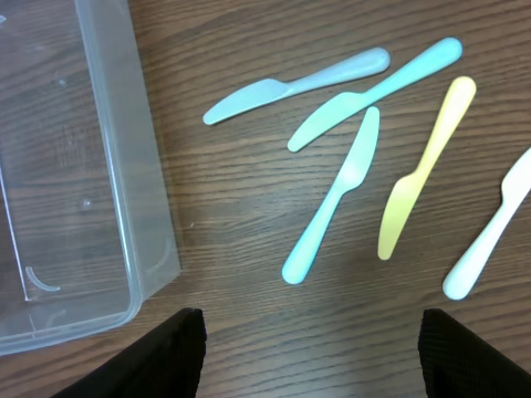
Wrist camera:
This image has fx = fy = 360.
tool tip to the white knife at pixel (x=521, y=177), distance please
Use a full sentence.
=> The distance separating the white knife at pixel (x=521, y=177) from the fingertips is 11 inches.
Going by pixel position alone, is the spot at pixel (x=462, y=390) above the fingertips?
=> No.
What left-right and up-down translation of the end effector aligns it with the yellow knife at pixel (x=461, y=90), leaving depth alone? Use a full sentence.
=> In the wrist camera view, aligning the jaws with the yellow knife at pixel (x=461, y=90) takes a move of 5 inches to the right and 1 inch up.
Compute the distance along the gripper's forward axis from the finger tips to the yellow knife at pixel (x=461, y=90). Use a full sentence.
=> Ignoring sideways offset, the yellow knife at pixel (x=461, y=90) is ahead of the fingertips along the tool axis by 10 inches.
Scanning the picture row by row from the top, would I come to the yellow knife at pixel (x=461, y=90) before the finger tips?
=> Yes.
